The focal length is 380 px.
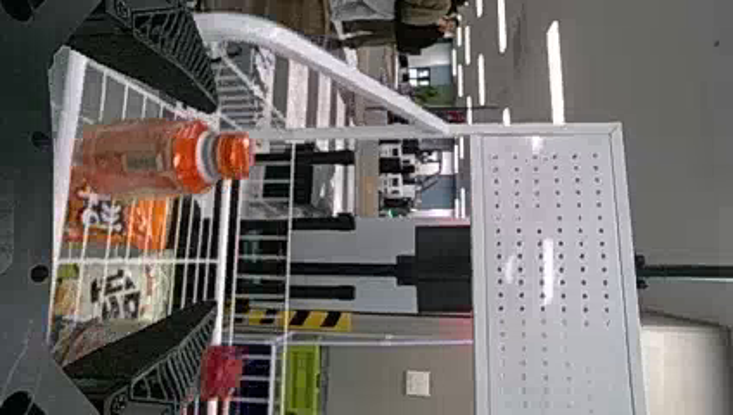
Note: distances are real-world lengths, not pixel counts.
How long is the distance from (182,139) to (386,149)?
29.759 feet

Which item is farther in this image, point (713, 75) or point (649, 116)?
point (649, 116)

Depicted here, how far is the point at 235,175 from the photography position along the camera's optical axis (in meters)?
0.29

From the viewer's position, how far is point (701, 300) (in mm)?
1983

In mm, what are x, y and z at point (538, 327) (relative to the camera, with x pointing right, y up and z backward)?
(209, -148, -453)

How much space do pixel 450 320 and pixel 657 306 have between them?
1.36 meters

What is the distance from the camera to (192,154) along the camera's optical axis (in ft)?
0.92

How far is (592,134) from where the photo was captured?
479 mm

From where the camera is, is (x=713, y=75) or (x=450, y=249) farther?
(x=713, y=75)

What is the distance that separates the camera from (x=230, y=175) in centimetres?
29.3

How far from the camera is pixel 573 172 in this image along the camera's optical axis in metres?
0.47

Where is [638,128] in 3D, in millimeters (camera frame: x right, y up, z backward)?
(1891, 537, -2576)

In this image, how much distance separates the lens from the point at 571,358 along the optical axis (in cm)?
44.4

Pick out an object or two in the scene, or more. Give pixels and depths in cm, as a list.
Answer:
- red cap (222, 370): 27.0 cm

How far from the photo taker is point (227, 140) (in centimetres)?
28.7

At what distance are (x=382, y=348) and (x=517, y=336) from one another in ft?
5.58

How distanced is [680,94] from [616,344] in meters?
2.51
